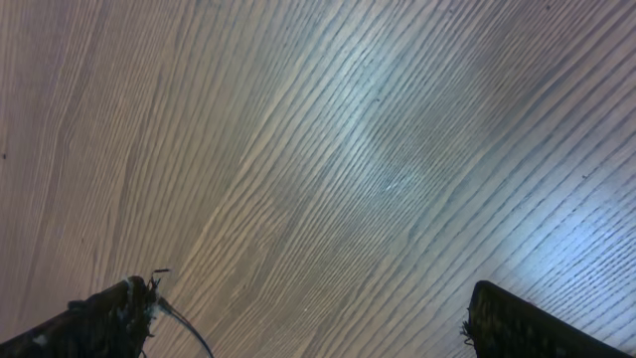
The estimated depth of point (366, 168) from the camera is 0.280 m.
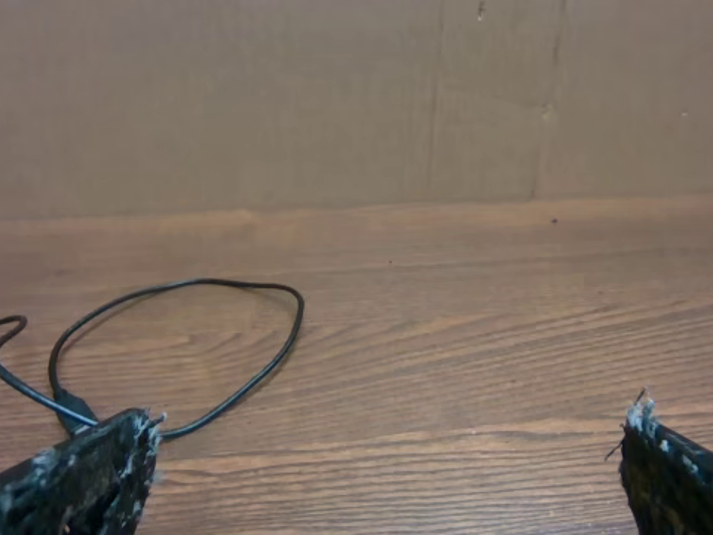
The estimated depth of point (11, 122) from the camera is 0.552 m.
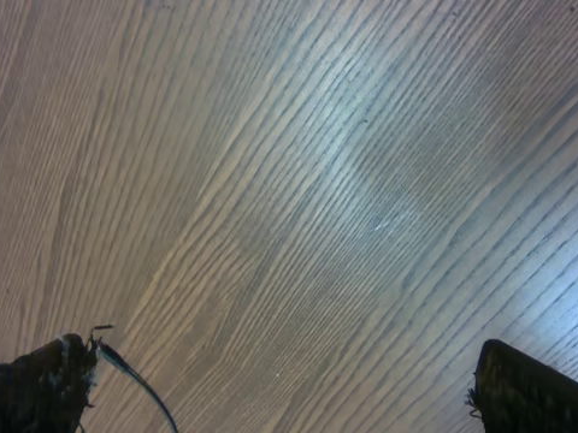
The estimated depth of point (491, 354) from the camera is 0.090 m.
